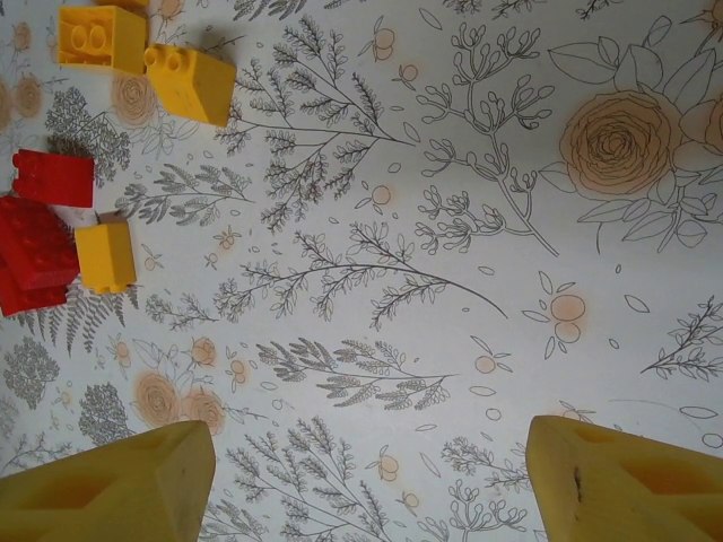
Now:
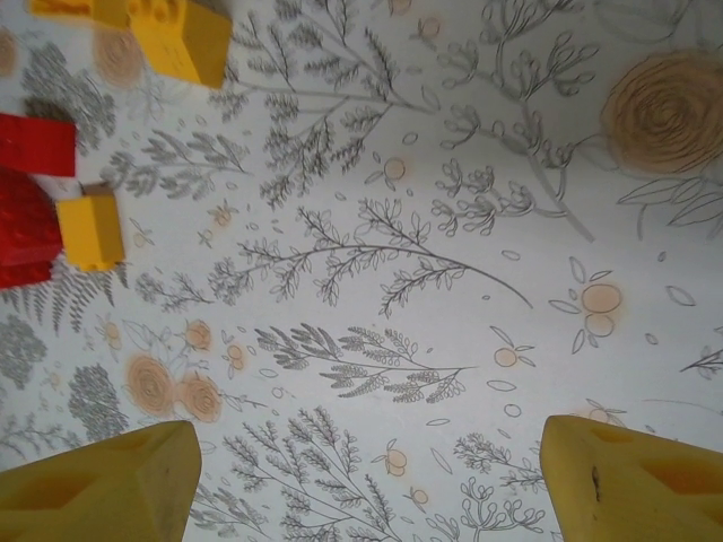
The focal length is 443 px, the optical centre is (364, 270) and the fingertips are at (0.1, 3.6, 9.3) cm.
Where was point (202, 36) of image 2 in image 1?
[210, 82]
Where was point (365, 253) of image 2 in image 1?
[356, 271]
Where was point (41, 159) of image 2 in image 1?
[60, 191]
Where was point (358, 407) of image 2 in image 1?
[352, 415]
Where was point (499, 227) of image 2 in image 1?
[475, 245]
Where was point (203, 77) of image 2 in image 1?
[211, 117]
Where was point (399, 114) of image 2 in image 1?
[384, 147]
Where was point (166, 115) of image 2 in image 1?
[176, 150]
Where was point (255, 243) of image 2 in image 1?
[257, 264]
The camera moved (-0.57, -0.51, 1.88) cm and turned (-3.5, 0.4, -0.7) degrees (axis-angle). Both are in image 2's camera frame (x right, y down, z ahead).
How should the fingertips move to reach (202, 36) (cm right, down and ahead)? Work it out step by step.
In image 1: (210, 82)
Lens distortion: small, but the parallax is too slight for a reliable depth
Depth: about 19.3 cm
Right of the camera: about -7.2 cm
Down from the camera: about -10.3 cm
Offset = (right, down, depth) - fingertips = (-7.2, -10.3, 19.3) - (0.1, 3.6, 9.3) = (-7.3, -13.9, 10.0) cm
Between the fingers? no
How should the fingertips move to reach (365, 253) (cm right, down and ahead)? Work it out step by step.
In image 1: (356, 271)
Lens distortion: small
Corrected for the turn = (356, 271) rotated by (3.5, -0.4, 0.7) degrees = (353, 244)
Shift in x = 353 - 365 = -12 px
Pixels from centre = 353 - 364 = -11 px
Depth = (focal length * move right - pixels from centre * move ahead) / shift = (443 * (-0.57) - (-11) * 1.88) / (-12) = (-252.51 - (-20.68)) / (-12) = -231.83 / (-12) = 19.3 cm
Right of the camera = (x - centre x) * depth / focal length = (365 - 364) * 19.3 / 443 = 0.0 cm
Down from the camera = (y - centre y) * depth / focal length = (253 - 270) * 19.3 / 443 = -0.7 cm
Offset = (right, down, depth) - fingertips = (0.0, -0.7, 19.3) - (0.1, 3.6, 9.3) = (-0.1, -4.3, 10.0) cm
Between the fingers? no
